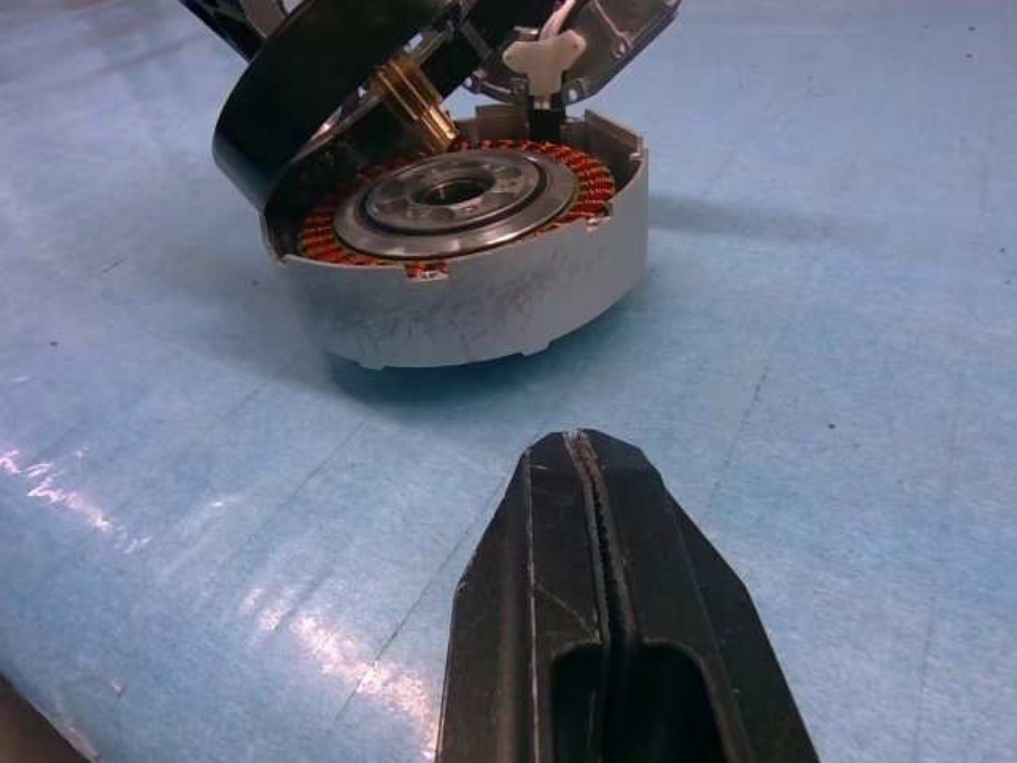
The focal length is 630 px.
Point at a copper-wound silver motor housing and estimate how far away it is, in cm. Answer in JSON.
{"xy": [502, 301], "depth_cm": 12.7}
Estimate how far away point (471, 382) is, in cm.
15.3
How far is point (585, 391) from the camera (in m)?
0.15
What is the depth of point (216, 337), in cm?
18.1
